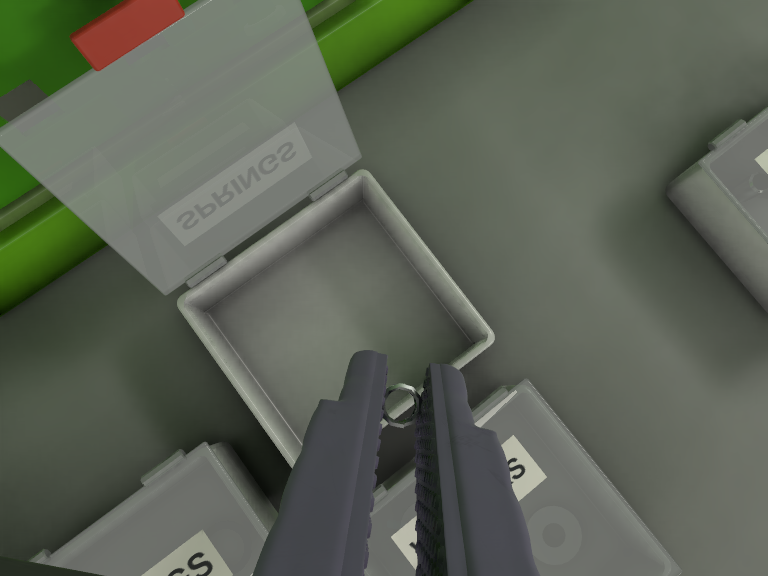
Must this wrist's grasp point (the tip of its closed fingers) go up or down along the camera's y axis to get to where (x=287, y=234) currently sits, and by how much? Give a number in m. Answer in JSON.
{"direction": "up", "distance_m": 0.056}

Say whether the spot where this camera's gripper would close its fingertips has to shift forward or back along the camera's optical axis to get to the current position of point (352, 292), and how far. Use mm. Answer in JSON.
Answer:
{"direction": "forward", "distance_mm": 84}

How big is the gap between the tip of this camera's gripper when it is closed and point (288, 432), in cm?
8.9

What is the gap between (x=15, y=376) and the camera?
0.926ft

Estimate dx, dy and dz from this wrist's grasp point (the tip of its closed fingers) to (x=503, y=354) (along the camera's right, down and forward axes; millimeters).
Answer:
(48, -3, 84)

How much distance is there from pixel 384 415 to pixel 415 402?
0.62 inches

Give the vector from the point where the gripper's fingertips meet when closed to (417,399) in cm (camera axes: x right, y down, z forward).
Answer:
(0.5, 0.1, -0.9)

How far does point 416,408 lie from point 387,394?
0.011m

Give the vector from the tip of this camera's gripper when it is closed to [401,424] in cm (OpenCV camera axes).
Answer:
(0.0, 0.8, -1.3)

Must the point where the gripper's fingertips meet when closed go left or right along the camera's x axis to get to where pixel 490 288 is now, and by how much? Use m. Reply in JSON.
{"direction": "right", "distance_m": 0.043}

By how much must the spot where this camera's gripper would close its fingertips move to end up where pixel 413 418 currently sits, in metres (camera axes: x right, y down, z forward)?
(0.003, 0.006, -0.010)

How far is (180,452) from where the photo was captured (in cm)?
24.2

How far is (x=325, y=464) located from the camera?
4.99 inches

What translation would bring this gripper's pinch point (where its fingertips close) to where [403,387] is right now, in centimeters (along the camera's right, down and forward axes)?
(0.0, -0.3, -1.0)

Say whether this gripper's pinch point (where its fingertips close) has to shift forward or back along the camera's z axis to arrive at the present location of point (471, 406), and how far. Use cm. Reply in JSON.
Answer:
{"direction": "forward", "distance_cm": 8.0}

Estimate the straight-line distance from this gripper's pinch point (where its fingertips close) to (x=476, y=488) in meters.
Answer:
0.079

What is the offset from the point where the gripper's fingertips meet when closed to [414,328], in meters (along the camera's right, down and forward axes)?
(0.008, -0.015, 0.082)

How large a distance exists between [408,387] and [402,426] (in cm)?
1.2

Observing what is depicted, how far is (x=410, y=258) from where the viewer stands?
11.46 inches

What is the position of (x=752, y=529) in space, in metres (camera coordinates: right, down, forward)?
(0.162, 0.106, 0.280)
